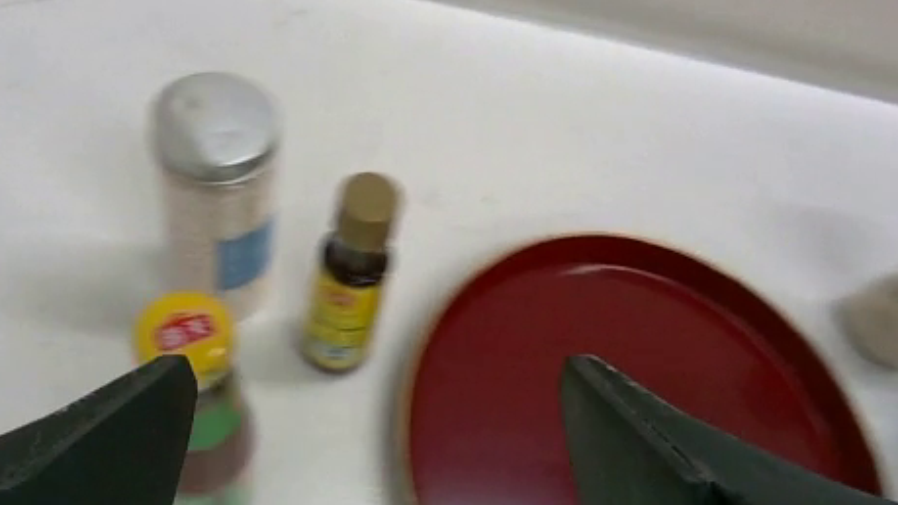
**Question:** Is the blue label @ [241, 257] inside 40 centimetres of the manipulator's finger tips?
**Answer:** yes

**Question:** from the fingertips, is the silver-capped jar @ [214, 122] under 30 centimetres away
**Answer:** yes

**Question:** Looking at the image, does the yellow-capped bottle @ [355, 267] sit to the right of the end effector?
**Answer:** no

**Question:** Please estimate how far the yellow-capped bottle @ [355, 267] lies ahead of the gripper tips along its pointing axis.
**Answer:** About 15.7 centimetres.

